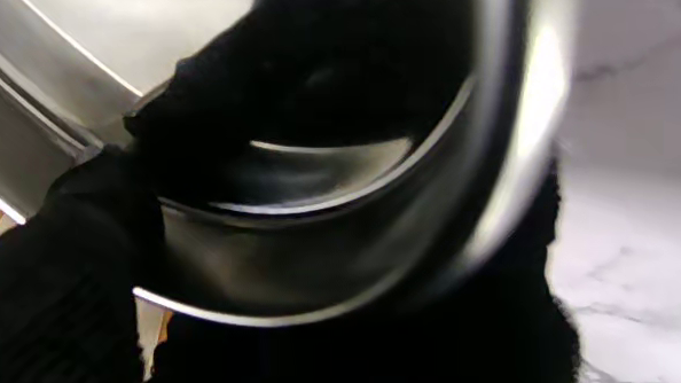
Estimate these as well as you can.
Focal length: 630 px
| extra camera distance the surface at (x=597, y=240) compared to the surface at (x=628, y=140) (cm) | 4.1 |
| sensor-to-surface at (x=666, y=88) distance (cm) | 12.4 |
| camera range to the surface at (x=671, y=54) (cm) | 11.7 |
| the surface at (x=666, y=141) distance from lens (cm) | 13.7 |
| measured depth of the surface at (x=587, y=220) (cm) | 17.3 |
